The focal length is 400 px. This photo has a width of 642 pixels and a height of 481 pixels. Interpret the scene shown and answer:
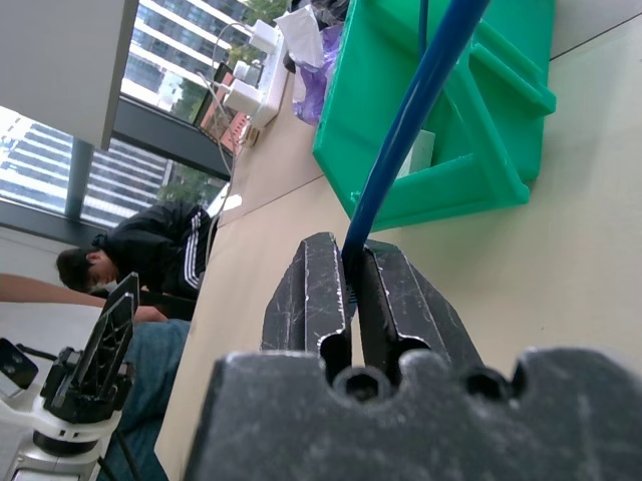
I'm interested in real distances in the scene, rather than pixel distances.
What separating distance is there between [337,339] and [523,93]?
16.3 centimetres

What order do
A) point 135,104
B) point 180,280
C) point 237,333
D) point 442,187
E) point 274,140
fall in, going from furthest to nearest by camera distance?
point 180,280, point 135,104, point 274,140, point 237,333, point 442,187

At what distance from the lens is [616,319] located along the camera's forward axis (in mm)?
146

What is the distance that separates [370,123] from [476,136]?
10.5 centimetres

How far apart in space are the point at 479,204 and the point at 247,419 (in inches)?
6.52

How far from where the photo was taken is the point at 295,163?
45.9 centimetres

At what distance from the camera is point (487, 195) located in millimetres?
180

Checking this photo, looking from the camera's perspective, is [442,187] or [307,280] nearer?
[307,280]

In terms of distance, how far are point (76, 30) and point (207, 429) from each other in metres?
0.937

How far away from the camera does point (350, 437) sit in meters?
0.042

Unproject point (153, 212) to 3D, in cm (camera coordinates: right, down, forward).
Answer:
(-50.6, -8.4, 124.9)

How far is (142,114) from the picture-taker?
103.1cm

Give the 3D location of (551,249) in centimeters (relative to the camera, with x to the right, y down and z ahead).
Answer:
(10.6, 0.4, 17.6)

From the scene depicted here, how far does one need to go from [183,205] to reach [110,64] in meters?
0.537

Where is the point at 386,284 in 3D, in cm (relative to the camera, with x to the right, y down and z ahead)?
(1.3, 0.8, 7.5)

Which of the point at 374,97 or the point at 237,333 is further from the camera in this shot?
the point at 237,333

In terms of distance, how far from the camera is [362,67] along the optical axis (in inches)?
10.10

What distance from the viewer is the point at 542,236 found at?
0.598 feet

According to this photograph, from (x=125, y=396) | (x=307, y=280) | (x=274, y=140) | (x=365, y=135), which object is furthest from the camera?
(x=274, y=140)

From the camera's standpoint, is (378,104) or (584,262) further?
(378,104)

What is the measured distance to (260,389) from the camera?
0.049m

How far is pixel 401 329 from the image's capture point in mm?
64

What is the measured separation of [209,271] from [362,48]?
1.594ft
